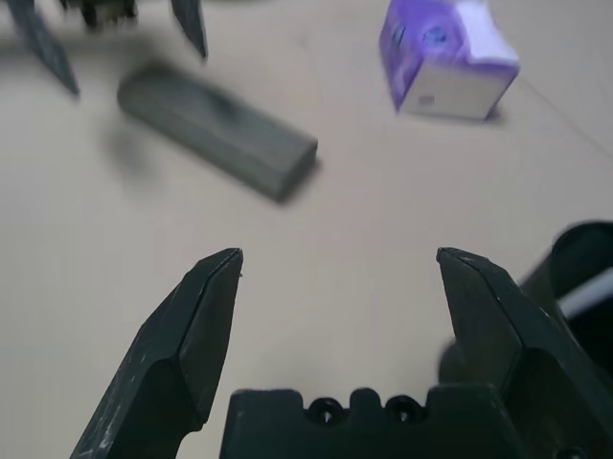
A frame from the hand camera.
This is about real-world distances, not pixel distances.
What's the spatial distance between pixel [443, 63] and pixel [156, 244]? Measured in 3D, the distance from pixel [443, 63] to pixel [156, 244] is 10.7 inches.
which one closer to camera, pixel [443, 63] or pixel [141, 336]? Between pixel [443, 63] and pixel [141, 336], the one closer to the camera is pixel [141, 336].
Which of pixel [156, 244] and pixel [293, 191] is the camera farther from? Between pixel [156, 244] and pixel [293, 191], the more distant from the lens is pixel [293, 191].
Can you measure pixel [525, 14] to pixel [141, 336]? The segment joining pixel [525, 14] and pixel [141, 336] has a length of 25.9 inches.
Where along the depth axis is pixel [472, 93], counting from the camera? In camera coordinates, pixel [472, 93] has a depth of 13.6 inches.
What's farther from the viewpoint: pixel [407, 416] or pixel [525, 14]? Of the two, pixel [407, 416] and pixel [525, 14], the farther is pixel [525, 14].
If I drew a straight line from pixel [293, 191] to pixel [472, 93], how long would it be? Measured in 3D, the distance from pixel [293, 191] to pixel [472, 93] is 7.8 inches.
